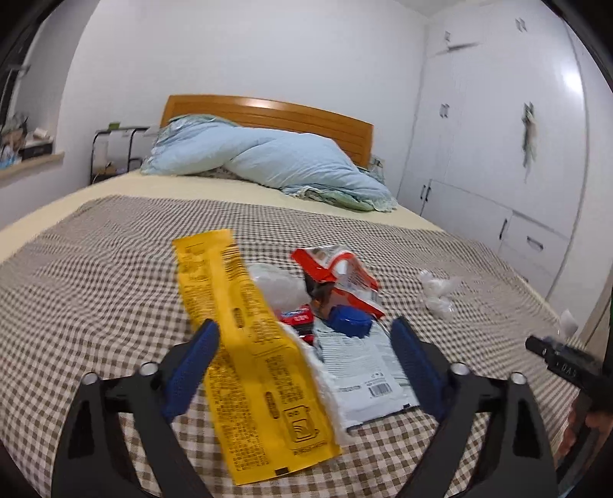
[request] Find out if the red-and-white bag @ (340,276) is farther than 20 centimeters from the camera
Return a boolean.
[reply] True
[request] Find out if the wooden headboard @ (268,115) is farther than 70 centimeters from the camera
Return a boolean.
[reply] True
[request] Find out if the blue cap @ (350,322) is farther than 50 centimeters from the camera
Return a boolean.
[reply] False
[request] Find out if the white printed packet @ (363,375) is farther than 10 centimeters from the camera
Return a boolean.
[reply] True
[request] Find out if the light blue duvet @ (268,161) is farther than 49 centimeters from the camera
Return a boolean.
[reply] True
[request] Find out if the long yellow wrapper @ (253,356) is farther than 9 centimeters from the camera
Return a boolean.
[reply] True
